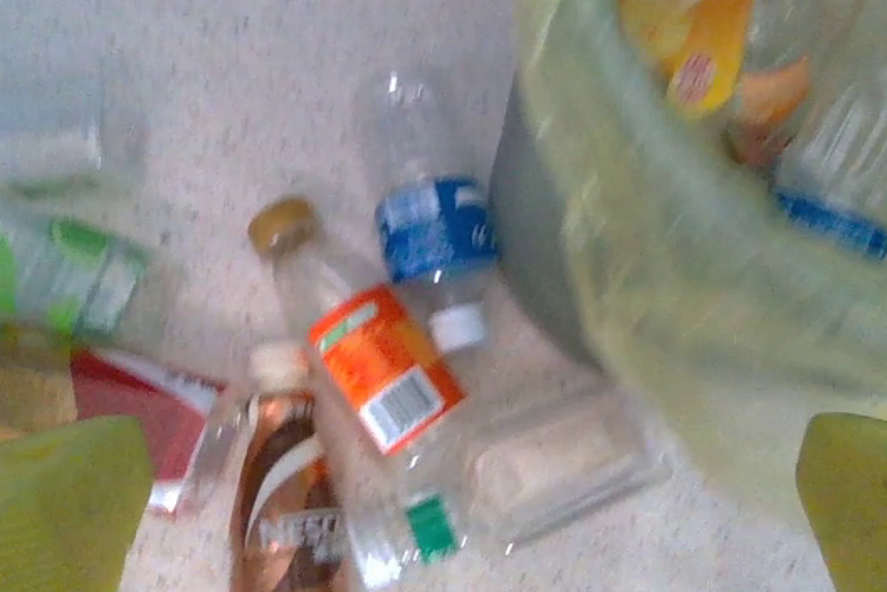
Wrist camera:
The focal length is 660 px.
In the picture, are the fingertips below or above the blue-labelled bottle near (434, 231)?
Below
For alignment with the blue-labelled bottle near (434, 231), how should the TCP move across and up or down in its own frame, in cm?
Left 1.7 centimetres and down 9.4 centimetres
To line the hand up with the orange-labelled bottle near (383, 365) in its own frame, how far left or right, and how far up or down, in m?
Left 0.041 metres and down 0.144 metres
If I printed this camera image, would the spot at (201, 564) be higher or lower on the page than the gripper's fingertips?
Lower
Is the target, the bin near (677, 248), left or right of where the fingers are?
Right
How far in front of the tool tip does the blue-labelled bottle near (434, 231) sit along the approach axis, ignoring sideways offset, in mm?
236 millimetres
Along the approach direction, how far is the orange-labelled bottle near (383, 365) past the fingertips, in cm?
18.8 centimetres
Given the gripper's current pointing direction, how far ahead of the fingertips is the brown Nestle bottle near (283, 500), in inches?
5.8 inches
